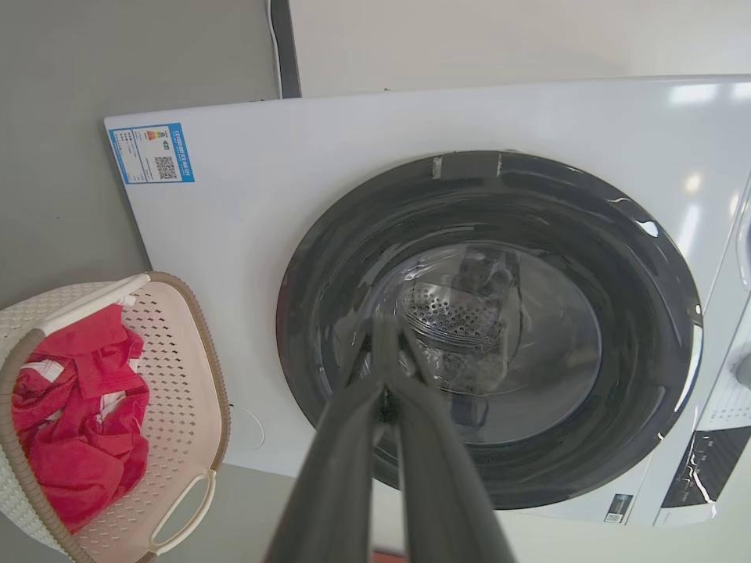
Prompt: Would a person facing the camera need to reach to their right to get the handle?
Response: yes

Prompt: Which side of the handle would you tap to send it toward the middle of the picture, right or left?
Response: left

